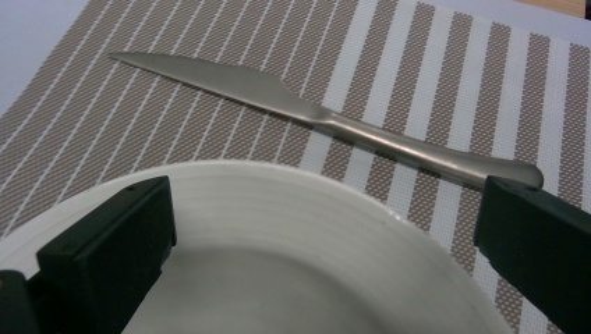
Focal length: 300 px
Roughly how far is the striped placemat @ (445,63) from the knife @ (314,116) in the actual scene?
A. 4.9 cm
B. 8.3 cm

B.

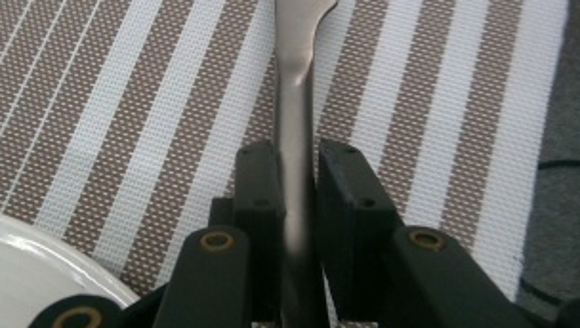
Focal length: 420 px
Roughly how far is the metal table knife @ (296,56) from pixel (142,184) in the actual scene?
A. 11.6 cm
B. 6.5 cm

B.

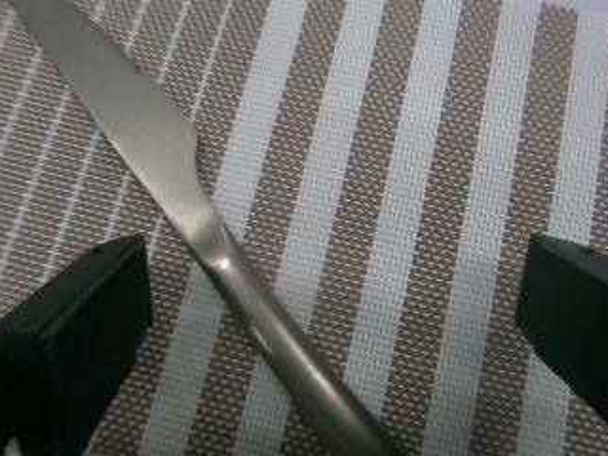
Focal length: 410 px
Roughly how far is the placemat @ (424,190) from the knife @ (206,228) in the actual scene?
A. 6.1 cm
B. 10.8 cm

A.

